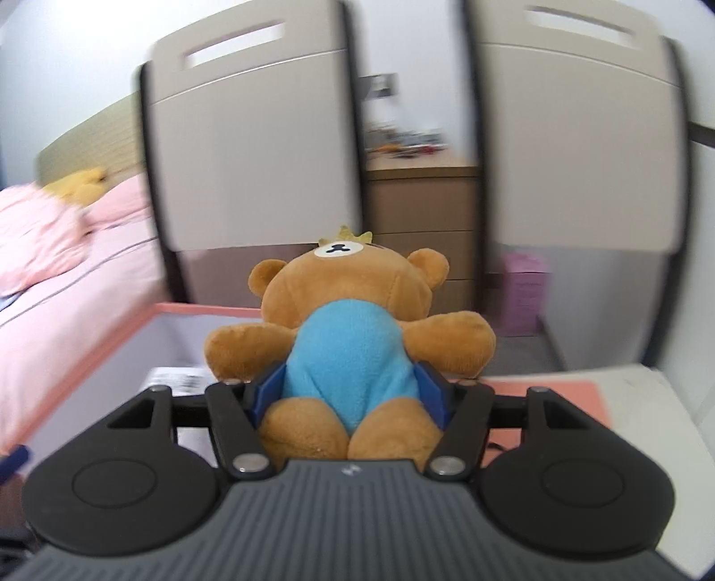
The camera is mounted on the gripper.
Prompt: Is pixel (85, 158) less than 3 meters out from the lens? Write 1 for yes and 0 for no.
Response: 1

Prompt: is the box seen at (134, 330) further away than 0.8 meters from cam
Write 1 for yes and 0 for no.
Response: 0

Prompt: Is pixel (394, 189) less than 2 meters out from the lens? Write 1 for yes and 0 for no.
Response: 1

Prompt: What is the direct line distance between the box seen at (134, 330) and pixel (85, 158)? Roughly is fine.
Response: 1.49 meters

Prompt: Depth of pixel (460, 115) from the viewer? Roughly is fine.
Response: 1.02 meters

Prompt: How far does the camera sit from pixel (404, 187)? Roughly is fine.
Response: 0.78 meters

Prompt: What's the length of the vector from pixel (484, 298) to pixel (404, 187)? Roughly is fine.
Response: 0.48 meters

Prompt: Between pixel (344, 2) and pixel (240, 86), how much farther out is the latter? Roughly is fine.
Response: 0.07 meters

